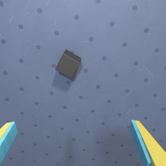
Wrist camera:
Question: Checking: how far is the cube at (68,63) from my camera right now? (in inches) Leave out the unit.
Answer: 12.7

Question: Quick check: how far is pixel (120,145) from the cube at (68,63)? (in inches) Leave out the unit.
Answer: 12.2

Question: what is distance of pixel (111,117) to the camera
(in inches) Leave out the unit.
Answer: 16.9

Question: Pixel (120,145) — depth? (in inches) Leave out the unit.
Answer: 18.7

Question: Can you tell if pixel (78,40) is closer to the camera than pixel (100,118)? (yes/no)
Answer: Yes.

